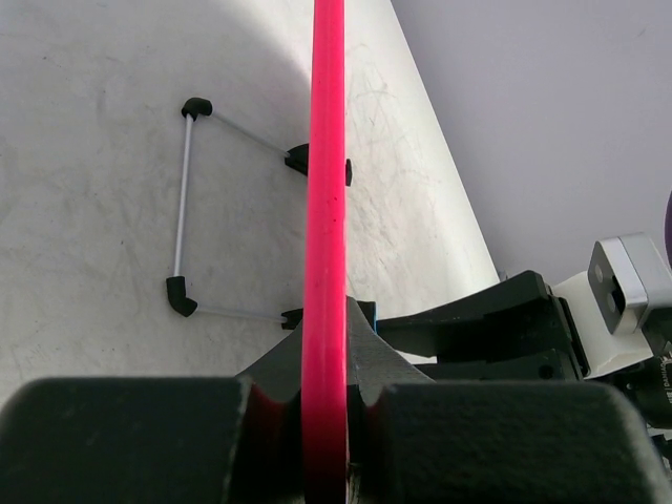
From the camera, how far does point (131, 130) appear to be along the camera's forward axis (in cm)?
25.8

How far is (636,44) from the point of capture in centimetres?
65.7

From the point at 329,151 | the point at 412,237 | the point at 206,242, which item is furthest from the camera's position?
the point at 412,237

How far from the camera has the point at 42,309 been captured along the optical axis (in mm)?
196

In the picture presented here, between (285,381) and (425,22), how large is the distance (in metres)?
0.852

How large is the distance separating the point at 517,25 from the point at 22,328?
822mm

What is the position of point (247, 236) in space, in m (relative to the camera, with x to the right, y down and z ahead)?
(-0.069, -0.017, 0.313)

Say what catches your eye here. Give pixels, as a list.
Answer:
- wire stand (184, 200)

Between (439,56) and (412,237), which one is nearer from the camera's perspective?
(412,237)

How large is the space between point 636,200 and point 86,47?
2.850ft

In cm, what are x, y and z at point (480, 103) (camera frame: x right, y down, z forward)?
(27.5, -29.9, 79.0)

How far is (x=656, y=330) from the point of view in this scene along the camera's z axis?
19.4cm

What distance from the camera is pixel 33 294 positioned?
0.194 m

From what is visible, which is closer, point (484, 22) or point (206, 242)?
point (206, 242)

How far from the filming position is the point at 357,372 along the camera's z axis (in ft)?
0.268

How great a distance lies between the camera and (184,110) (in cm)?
29.2

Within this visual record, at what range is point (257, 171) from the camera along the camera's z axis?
34.0cm

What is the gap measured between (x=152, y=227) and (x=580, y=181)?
791mm
